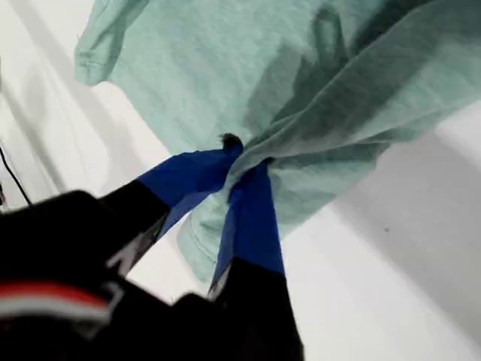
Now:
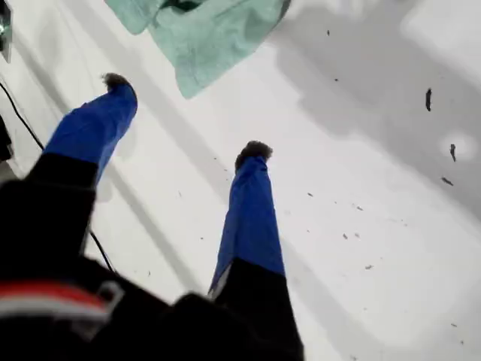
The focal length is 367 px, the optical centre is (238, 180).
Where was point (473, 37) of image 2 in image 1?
out of view
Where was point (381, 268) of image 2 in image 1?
out of view
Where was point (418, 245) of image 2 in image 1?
out of view
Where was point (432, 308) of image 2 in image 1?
out of view
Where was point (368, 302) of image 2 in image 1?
out of view
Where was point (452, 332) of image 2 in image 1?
out of view
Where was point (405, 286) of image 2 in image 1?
out of view
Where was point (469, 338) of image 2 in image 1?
out of view
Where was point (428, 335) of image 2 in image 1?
out of view
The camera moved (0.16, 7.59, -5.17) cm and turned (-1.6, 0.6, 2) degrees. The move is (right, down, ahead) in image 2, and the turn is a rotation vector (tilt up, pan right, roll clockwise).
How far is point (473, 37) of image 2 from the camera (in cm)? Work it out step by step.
Match in image 1: out of view, so can't triangulate
Depth ≈ 14.8 cm
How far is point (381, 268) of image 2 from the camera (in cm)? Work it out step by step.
Match in image 1: out of view, so can't triangulate
Depth ≈ 22.9 cm
